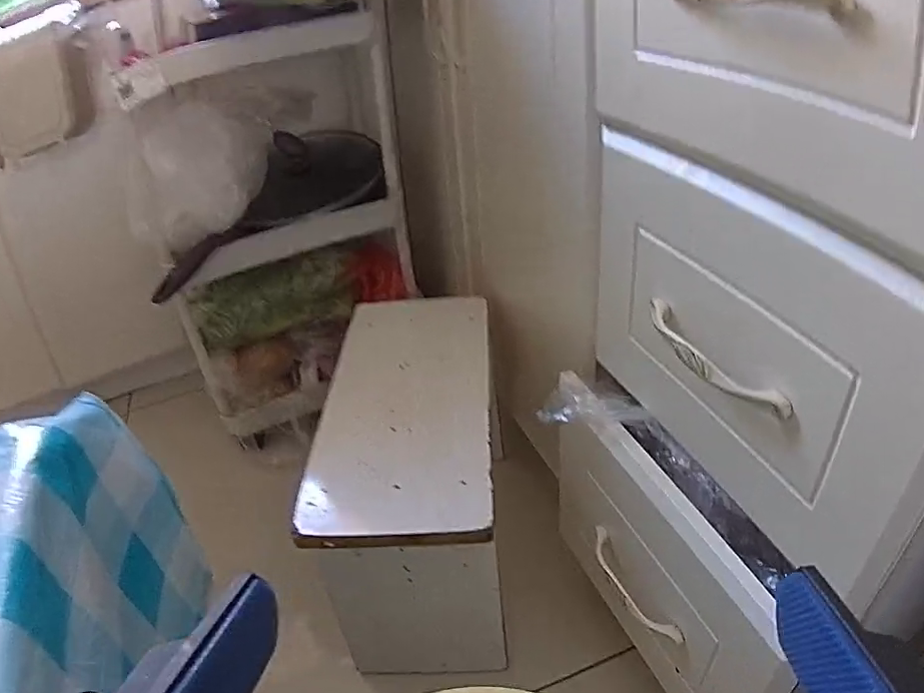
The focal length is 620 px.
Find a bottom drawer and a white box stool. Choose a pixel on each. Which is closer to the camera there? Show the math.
Bottom drawer: at (686, 597), depth ~ 44.5 cm
White box stool: at (396, 489), depth ~ 51.3 cm
Compare the depths: 44.5 < 51.3
Closer: bottom drawer
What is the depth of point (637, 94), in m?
0.37
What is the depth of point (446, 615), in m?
0.58
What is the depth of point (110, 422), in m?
0.40
